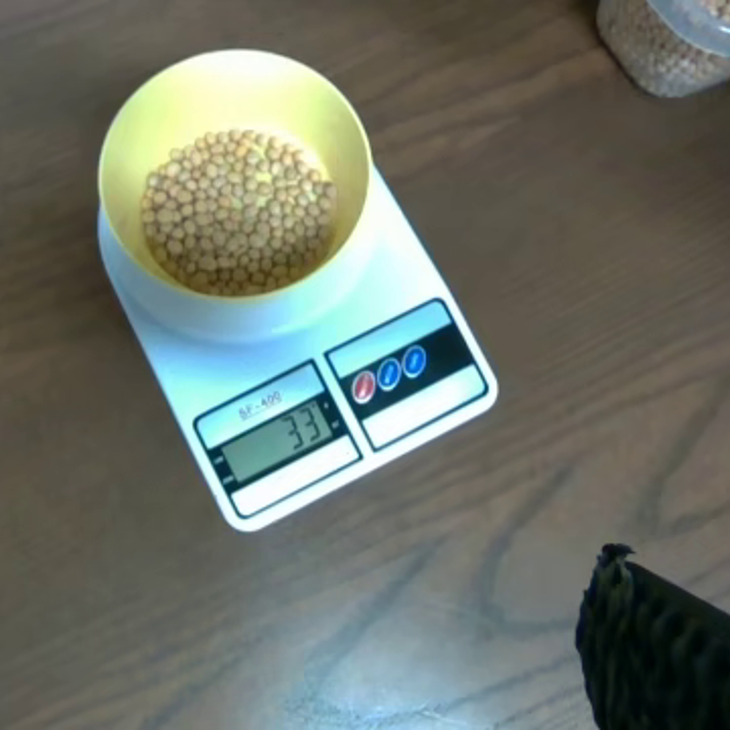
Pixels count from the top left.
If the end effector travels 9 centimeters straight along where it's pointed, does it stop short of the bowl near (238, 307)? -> Yes
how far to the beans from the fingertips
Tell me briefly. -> approx 25.1 centimeters
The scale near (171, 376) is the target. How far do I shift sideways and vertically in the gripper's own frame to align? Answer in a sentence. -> Move 5.2 centimeters to the left and 7.5 centimeters down.
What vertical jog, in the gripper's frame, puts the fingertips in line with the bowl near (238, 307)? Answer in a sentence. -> The up/down offset of the bowl near (238, 307) from the tool axis, in the gripper's own frame, is 2.8 centimeters down.
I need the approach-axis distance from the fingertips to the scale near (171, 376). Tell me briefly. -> Estimated 21.8 centimeters.
